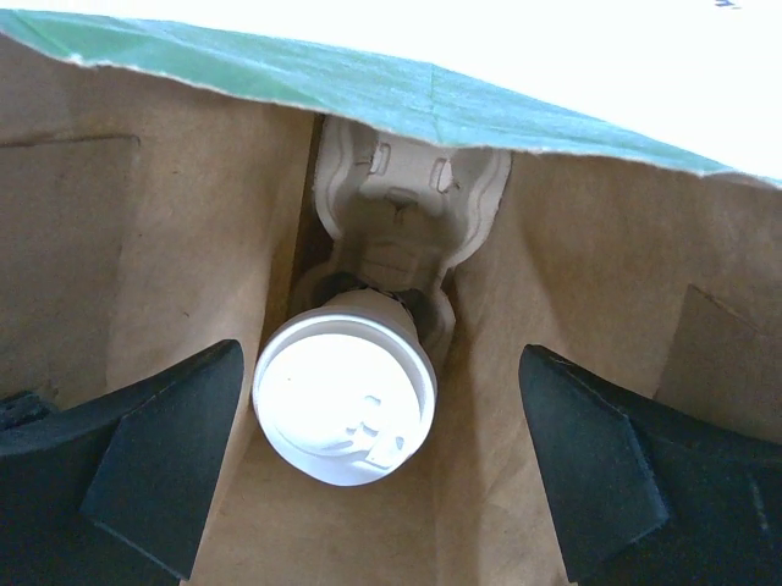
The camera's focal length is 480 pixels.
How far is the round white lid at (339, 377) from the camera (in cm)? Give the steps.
True span ≈ 8.4 cm
Opposite edges: (306, 311), (388, 474)
Span in the image = √((388 − 306)² + (474 − 311)²) = 182 px
Depth = focal length × true span ÷ span in the image = 480 × 8.4 ÷ 182 = 22.2 cm
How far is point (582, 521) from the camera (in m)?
0.102
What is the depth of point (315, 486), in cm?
24.1
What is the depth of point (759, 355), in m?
0.083
